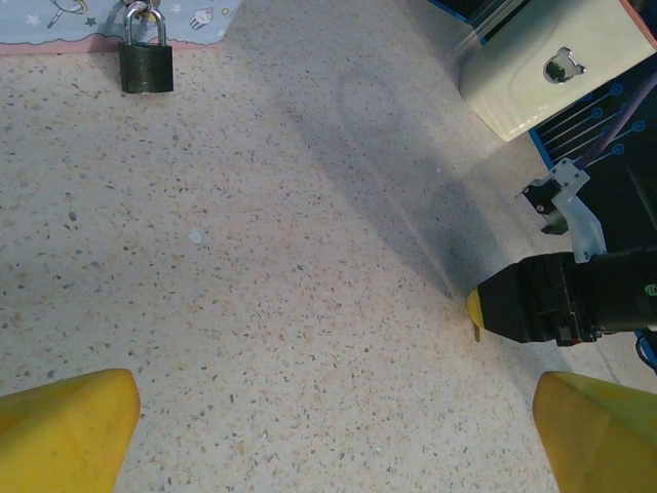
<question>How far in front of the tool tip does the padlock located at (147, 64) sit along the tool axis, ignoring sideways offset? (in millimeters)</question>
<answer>198 millimeters</answer>
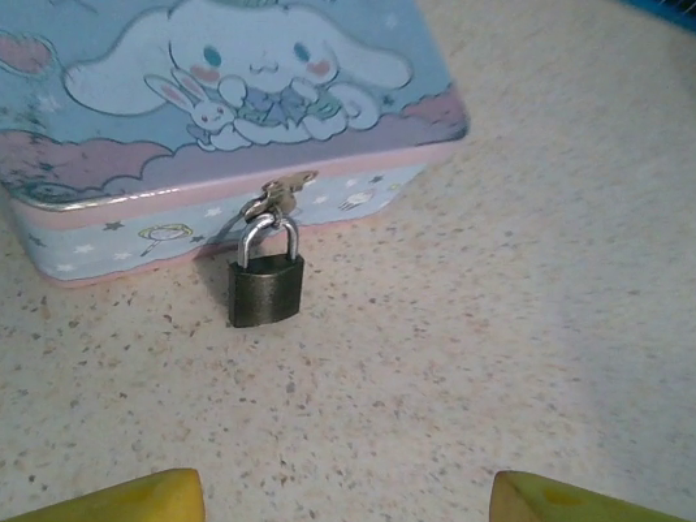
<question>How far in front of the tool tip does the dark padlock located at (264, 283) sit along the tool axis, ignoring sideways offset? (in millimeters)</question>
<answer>123 millimeters</answer>
